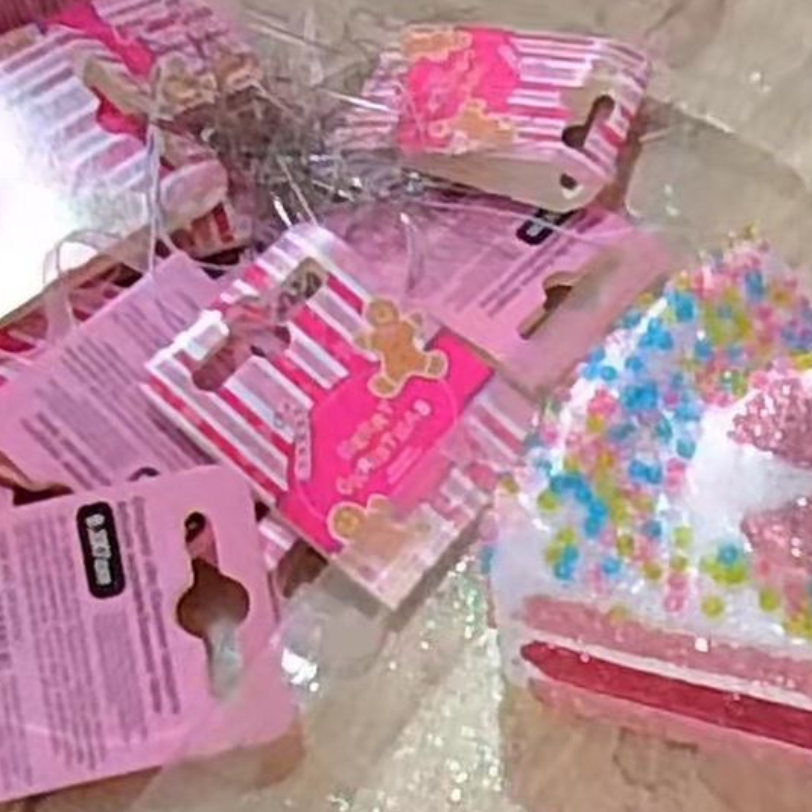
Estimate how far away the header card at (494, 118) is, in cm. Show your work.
Edge pixels: (371, 72), (627, 144)
Physical span ≈ 5.5 cm
Apparent span = √((627 − 371)² + (144 − 72)²) = 266 px
Focal length ≈ 1210 px
Depth = focal length × physical span ÷ apparent span = 1210 × 5.5 ÷ 266 = 25.0 cm
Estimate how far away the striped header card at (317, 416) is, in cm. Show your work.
Edge pixels: (220, 284), (481, 520)
Physical span ≈ 6.1 cm
Apparent span = √((481 − 220)² + (520 − 284)²) = 352 px
Depth = focal length × physical span ÷ apparent span = 1210 × 6.1 ÷ 352 = 21.0 cm
